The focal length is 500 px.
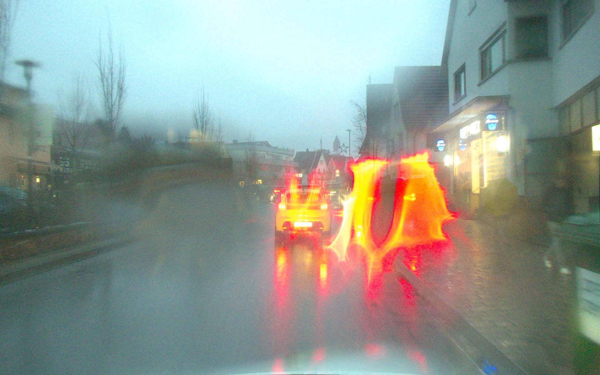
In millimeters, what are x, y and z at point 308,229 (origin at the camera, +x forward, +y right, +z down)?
(14495, 116, 1238)

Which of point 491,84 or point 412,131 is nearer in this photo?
point 491,84

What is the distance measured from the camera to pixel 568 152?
13236mm

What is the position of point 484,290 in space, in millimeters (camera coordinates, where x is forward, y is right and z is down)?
(7270, 2585, 1461)

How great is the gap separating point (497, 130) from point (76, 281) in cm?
1209

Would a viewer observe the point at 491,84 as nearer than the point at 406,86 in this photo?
Yes

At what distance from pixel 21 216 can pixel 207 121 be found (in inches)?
774

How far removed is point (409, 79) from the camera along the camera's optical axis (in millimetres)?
37948

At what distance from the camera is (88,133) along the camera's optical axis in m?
23.8

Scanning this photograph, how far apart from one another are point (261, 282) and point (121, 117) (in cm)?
1063

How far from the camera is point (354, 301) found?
6.80m

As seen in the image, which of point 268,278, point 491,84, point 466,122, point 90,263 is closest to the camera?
point 268,278

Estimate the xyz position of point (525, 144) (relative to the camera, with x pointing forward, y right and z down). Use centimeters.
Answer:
(1471, 641, -111)

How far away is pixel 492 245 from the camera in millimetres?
12386

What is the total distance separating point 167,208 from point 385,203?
8.82 m

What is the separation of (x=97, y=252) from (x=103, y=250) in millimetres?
262

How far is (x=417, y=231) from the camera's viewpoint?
16159 mm

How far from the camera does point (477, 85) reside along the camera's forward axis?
1836cm

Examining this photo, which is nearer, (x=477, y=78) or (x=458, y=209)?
(x=477, y=78)

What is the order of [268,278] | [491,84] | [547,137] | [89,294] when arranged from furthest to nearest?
[491,84]
[547,137]
[268,278]
[89,294]

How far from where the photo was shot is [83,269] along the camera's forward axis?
9219 millimetres

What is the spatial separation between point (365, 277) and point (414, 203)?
29.5 ft

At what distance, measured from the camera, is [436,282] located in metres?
8.00
